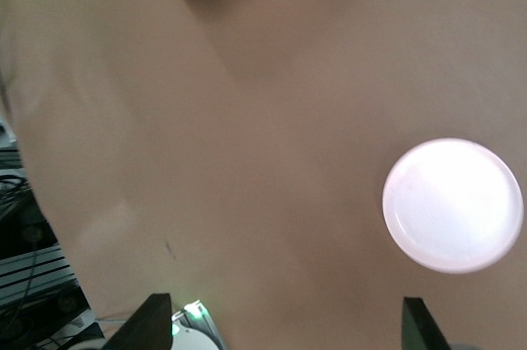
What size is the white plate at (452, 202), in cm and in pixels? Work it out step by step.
Physical size ≈ 18.4 cm
Opposite edges: (383, 205), (522, 205)
Apparent size = 522 − 383 = 139 px
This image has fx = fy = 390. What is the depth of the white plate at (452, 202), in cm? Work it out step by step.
Depth = focal length × physical size ÷ apparent size = 390 × 18.4 ÷ 139 = 51.6 cm
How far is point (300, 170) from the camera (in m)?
0.638
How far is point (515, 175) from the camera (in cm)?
52.7
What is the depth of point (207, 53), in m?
0.688
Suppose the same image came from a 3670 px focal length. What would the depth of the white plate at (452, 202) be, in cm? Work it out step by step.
Depth = focal length × physical size ÷ apparent size = 3670 × 18.4 ÷ 139 = 485.8 cm
